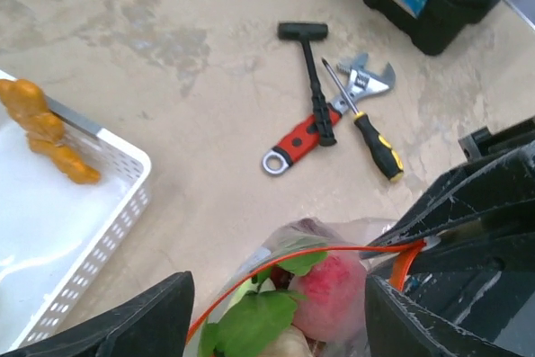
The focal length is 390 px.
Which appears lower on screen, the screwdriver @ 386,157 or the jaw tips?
the jaw tips
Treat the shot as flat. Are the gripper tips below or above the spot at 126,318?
above
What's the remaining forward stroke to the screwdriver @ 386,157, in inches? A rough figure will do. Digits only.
12
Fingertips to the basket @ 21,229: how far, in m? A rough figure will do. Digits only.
0.39
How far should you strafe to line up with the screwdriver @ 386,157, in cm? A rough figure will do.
right by 12
